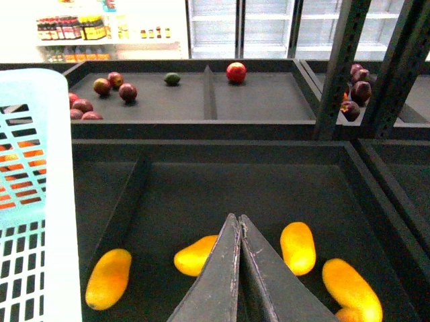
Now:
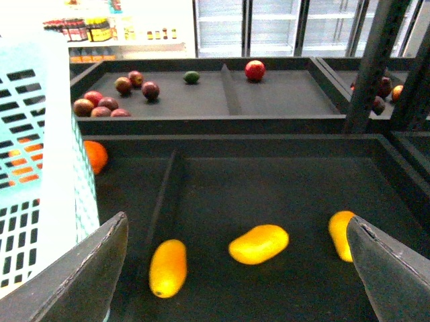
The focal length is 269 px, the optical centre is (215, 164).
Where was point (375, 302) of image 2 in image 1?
on the gripper
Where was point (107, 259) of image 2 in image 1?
on the gripper
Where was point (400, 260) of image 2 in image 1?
on the gripper
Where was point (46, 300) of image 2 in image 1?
on the gripper
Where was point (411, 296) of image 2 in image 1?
on the gripper
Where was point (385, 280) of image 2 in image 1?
on the gripper
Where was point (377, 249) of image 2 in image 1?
on the gripper
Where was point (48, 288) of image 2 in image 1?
on the gripper
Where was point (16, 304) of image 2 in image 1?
on the gripper
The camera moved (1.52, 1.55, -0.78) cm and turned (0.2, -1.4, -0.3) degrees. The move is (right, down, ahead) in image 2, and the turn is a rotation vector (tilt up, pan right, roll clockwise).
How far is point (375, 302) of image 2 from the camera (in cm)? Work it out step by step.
In image 1: it moves with the camera, so can't triangulate
Depth by eye ≈ 8.5 cm
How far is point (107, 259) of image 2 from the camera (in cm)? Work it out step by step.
In image 1: it moves with the camera, so can't triangulate
Depth by eye ≈ 8.2 cm
